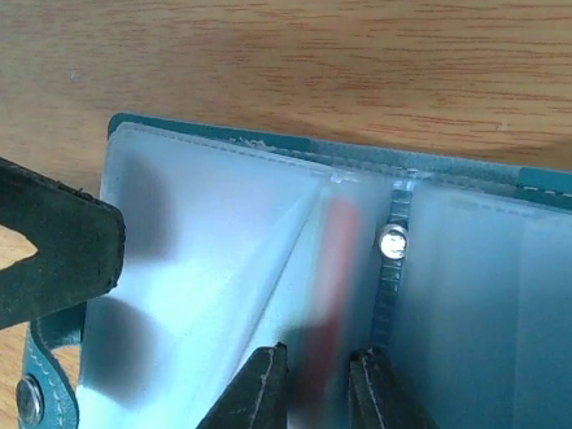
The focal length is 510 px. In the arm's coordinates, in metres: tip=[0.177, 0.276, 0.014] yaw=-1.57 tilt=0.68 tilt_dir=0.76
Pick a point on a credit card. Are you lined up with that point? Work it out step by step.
Credit card: at (330, 302)
Spot straight below the gripper: (318, 375)
Offset right in the picture ~ 0.005 m
Offset up in the picture ~ 0.015 m
Picture right, in the arm's axes = (cos(yaw), sin(yaw)) = (cos(-1.57), sin(-1.57)) = (0.001, -1.000)
Picture up, in the arm's axes = (-sin(yaw), cos(yaw)) = (1.000, 0.001)
Move = offset right * picture right + offset up * picture up = 0.005 * (0.001, -1.000) + 0.015 * (1.000, 0.001) = (0.015, -0.005) m
Target = tip + move = (0.177, 0.276) + (0.015, -0.005) = (0.192, 0.271) m
Distance to move = sqrt(0.015**2 + (-0.005)**2) = 0.016 m
Lined up (within 0.02 m)? 0.016 < 0.02, so yes
